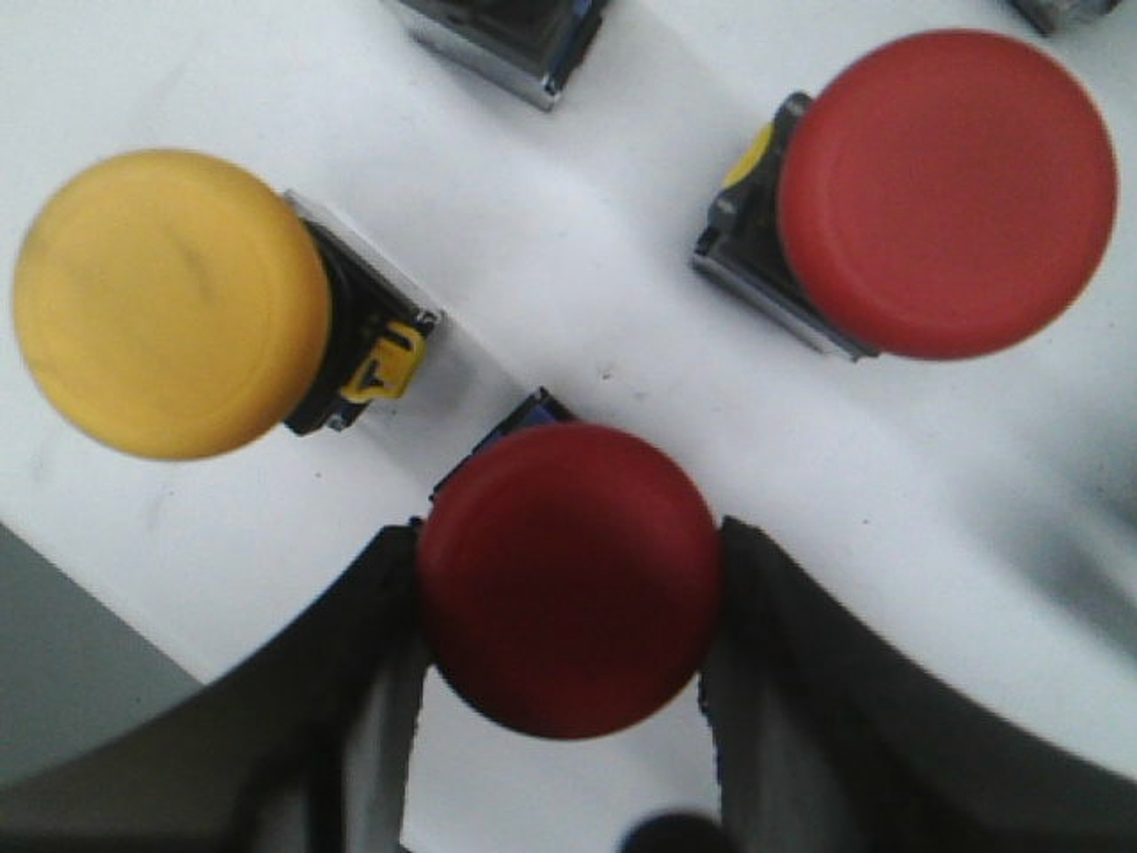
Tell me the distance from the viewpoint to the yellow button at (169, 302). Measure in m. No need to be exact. Roughly 0.11 metres
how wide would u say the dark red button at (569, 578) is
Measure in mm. Roughly 39 millimetres
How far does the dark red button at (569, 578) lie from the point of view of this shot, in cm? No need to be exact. Roughly 11 centimetres
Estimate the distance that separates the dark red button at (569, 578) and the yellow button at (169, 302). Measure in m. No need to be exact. Roughly 0.06 metres
